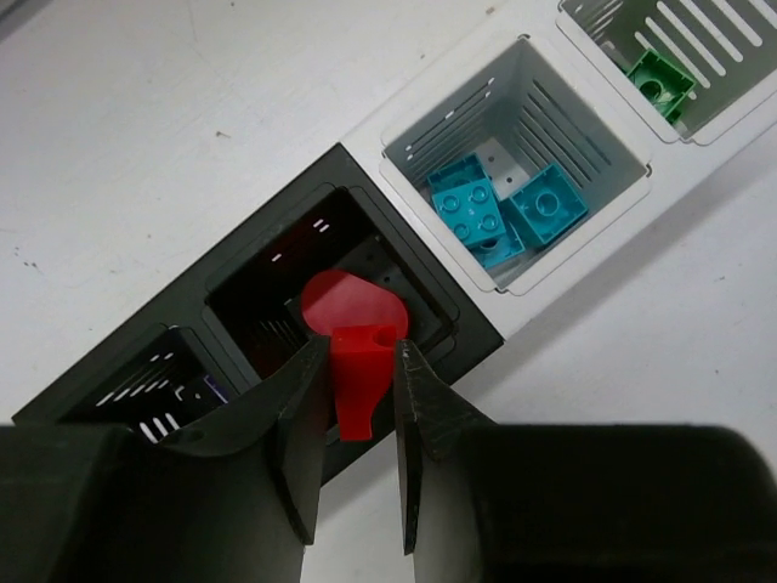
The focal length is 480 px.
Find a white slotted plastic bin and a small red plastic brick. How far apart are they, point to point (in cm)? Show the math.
White slotted plastic bin: at (721, 41), depth: about 22.6 cm
Small red plastic brick: at (359, 349), depth: about 13.4 cm
Gap in the image plane: about 21.8 cm
Depth gap = 22.6 - 13.4 = 9.2 cm
Distance = sqrt(gap in the image plane^2 + depth gap^2) = sqrt(21.8^2 + 9.2^2) = 23.7 cm
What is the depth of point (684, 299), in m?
0.303
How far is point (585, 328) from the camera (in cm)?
30.8
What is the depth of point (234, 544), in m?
0.061
